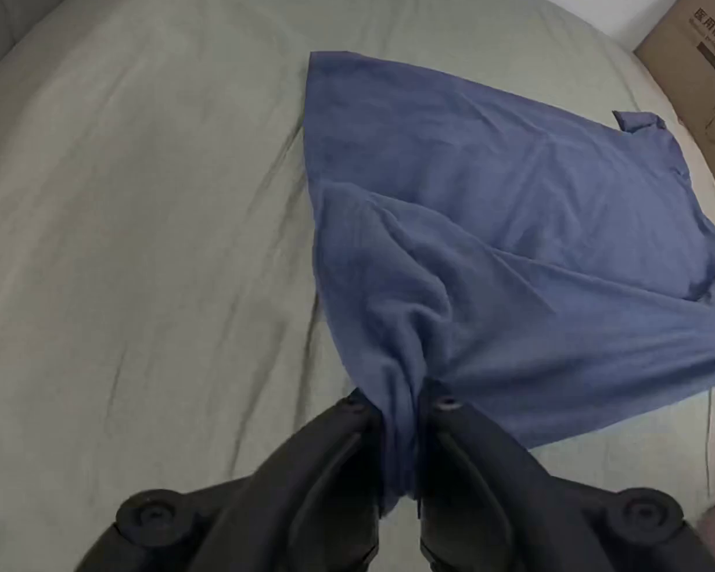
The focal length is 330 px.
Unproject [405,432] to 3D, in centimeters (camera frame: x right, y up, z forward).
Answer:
(1.3, -4.4, 9.3)

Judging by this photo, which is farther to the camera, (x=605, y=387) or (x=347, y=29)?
(x=347, y=29)

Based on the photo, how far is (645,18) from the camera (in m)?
0.51

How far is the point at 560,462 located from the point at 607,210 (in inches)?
9.76

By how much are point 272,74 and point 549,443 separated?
0.38m

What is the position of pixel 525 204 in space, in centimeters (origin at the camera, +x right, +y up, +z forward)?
(14.1, 6.7, 24.6)

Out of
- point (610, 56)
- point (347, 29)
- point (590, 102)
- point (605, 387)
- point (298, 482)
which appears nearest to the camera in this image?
point (298, 482)

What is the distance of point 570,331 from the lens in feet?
0.67

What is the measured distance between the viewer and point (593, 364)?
198 mm

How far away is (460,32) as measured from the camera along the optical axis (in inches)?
13.83

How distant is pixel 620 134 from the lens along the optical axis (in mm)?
330

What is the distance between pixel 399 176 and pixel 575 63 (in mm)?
515

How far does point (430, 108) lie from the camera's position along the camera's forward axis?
268 millimetres

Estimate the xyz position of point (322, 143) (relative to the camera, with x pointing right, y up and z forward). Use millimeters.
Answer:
(-29, 108, 237)

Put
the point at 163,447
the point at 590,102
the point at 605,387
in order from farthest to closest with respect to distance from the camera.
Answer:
1. the point at 590,102
2. the point at 605,387
3. the point at 163,447

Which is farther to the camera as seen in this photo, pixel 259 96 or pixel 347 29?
pixel 347 29

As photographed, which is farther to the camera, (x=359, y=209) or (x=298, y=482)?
(x=359, y=209)

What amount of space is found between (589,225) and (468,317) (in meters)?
0.18

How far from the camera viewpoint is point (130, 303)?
17.8 cm

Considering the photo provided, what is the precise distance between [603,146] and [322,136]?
1.123 feet

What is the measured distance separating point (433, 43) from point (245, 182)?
300 mm

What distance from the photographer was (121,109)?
8.64 inches

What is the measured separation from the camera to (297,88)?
0.839 ft
